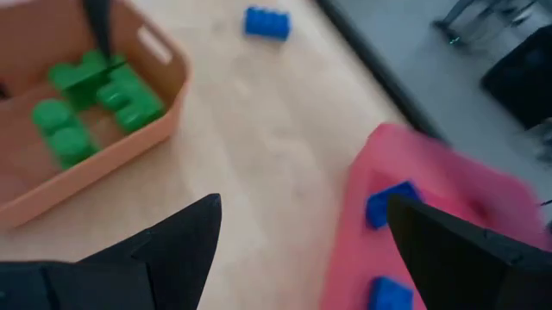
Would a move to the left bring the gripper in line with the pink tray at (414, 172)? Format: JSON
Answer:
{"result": false}
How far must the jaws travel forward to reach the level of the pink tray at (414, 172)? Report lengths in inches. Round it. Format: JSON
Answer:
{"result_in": 8}
